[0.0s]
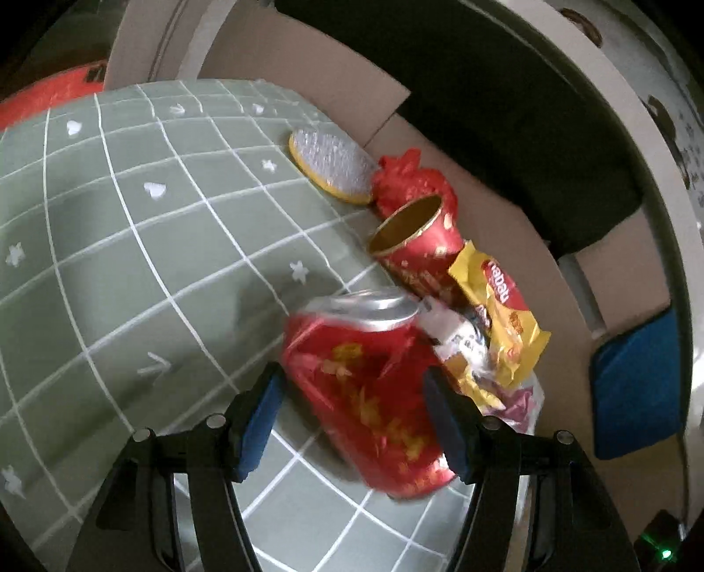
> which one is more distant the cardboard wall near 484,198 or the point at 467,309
The cardboard wall near 484,198
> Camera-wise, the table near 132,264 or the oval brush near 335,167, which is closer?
The table
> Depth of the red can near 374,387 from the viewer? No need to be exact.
108 mm
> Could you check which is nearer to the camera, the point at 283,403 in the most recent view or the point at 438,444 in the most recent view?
The point at 438,444 in the most recent view
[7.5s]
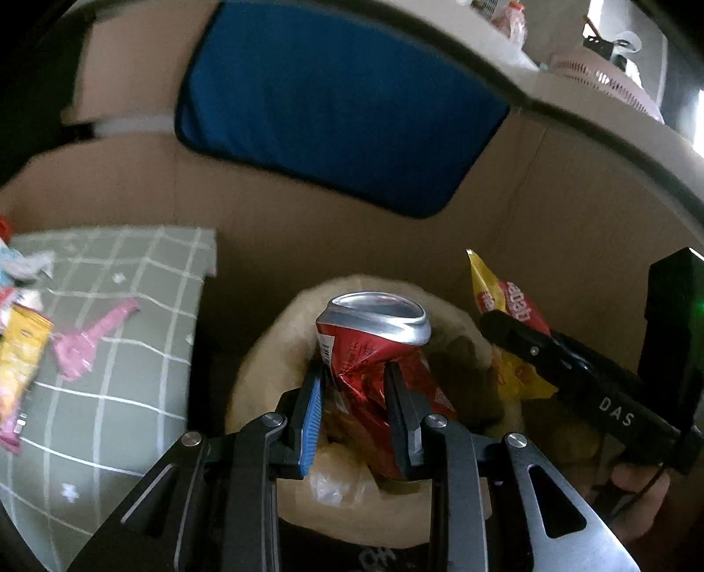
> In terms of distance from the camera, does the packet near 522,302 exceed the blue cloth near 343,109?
No
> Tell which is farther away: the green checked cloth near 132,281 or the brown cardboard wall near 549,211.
The brown cardboard wall
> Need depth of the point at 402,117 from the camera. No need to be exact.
251 mm
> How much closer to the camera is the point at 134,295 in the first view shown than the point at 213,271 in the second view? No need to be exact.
235 mm
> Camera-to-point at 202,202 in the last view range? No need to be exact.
263 mm
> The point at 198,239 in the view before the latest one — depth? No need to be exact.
126 mm
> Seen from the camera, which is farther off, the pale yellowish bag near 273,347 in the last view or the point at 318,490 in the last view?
The pale yellowish bag near 273,347 in the last view
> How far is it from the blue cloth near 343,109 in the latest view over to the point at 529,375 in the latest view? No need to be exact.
285 mm
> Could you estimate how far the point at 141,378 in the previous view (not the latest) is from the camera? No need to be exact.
80 mm
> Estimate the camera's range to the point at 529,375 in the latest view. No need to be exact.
132 mm
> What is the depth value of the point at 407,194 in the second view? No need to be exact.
330 mm
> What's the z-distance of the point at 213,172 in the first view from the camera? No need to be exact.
153 mm
